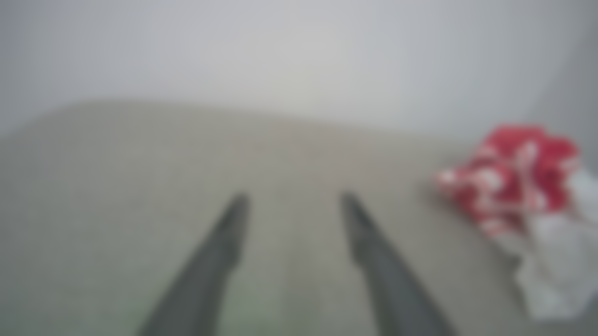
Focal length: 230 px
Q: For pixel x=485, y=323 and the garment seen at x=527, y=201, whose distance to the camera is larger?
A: The garment seen at x=527, y=201.
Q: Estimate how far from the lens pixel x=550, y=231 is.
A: 16.5 centimetres.
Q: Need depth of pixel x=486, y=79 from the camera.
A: 53.4 centimetres.
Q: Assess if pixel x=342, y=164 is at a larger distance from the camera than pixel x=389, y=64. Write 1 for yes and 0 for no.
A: 0
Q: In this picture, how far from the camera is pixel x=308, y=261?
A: 16.7 centimetres.
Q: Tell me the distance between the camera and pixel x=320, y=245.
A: 17.8 centimetres.
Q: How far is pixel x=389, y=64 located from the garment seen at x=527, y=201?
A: 41.2 centimetres.
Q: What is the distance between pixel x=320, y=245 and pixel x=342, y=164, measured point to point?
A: 11.6 centimetres.
